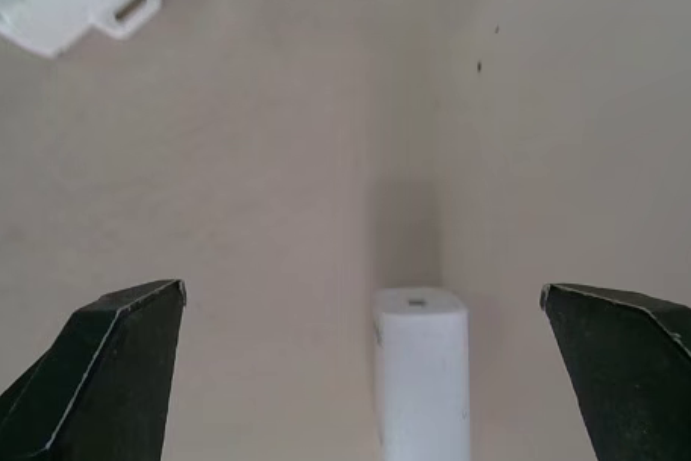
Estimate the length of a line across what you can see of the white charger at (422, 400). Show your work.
Actual size ≈ 2.5 cm
Endpoints: (376, 401), (469, 400)
Size in pixels = √((469 - 376)² + (401 - 400)²) = 93 px
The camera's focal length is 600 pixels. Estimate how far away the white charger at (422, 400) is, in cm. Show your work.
Distance = focal length × actual size / size in pixels = 600 × 2.5 / 93 = 16.1 cm
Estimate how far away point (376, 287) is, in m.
0.191
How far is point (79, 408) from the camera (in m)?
0.062
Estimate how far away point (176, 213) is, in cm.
19.0
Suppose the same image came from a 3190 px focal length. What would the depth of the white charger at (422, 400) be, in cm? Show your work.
Distance = focal length × actual size / size in pixels = 3190 × 2.5 / 93 = 85.8 cm
